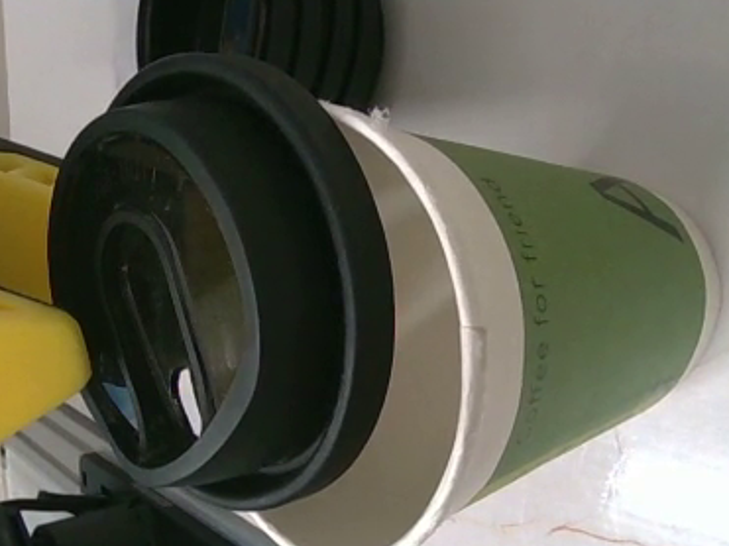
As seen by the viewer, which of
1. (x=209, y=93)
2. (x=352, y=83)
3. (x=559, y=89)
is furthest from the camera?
(x=352, y=83)

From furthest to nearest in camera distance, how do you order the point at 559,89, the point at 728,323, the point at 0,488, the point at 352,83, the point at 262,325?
the point at 0,488
the point at 352,83
the point at 559,89
the point at 728,323
the point at 262,325

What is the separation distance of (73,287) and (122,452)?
0.105ft

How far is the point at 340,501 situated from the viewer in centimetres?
14.4

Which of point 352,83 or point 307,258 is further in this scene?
point 352,83

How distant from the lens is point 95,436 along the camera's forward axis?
0.520m

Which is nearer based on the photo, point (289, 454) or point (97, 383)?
point (289, 454)

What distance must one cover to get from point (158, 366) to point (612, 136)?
140 millimetres

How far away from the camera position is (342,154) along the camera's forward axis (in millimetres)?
114

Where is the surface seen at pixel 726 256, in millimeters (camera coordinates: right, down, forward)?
(89, -4, 191)

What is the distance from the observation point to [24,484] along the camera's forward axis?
64.3cm

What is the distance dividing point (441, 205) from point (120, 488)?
16.29 inches

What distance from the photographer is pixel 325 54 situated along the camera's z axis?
10.05 inches

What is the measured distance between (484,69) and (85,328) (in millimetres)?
155

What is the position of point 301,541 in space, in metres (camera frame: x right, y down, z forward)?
(-0.012, 0.051, 0.144)

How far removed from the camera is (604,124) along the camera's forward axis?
0.708 feet

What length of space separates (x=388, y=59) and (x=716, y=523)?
182mm

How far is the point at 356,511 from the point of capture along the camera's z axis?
0.139 metres

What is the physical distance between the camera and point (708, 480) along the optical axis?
19.6cm

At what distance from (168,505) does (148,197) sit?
0.341 m

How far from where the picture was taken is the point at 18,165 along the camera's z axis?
7.70 inches

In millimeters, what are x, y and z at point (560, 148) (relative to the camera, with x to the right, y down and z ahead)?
(56, -35, 226)

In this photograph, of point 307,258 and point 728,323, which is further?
point 728,323
